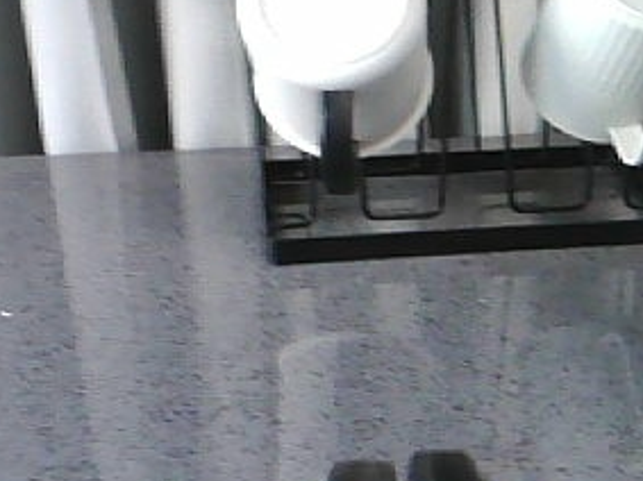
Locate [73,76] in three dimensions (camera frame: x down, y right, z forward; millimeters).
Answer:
(-107, -160, 746)

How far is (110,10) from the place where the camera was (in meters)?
0.733

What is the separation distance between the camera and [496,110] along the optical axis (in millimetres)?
738

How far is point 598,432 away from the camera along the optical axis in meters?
0.416

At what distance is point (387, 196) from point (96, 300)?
7.48 inches

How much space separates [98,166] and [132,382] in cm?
29.1

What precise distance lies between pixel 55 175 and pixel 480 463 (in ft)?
1.340

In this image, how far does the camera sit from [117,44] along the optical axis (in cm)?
74.4

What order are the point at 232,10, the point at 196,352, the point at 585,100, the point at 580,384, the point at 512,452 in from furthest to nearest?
1. the point at 232,10
2. the point at 585,100
3. the point at 196,352
4. the point at 580,384
5. the point at 512,452

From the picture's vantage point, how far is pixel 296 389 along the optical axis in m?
0.459

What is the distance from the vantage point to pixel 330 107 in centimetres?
51.3

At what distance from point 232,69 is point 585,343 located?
35.4 centimetres

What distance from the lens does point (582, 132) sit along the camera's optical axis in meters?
0.568

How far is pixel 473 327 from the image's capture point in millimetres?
500

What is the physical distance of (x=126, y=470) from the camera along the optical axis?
16.27 inches

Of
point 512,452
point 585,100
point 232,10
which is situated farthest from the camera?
point 232,10

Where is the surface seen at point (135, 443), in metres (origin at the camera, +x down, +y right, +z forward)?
(0.077, -0.070, 0.429)

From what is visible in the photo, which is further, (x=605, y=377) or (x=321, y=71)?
(x=321, y=71)

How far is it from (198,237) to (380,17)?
17.7cm

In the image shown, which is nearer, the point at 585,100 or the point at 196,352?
the point at 196,352

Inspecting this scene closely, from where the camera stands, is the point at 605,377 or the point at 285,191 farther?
the point at 285,191

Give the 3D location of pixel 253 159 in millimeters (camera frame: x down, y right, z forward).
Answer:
(-52, -44, 732)

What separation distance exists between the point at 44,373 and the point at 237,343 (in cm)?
8.1
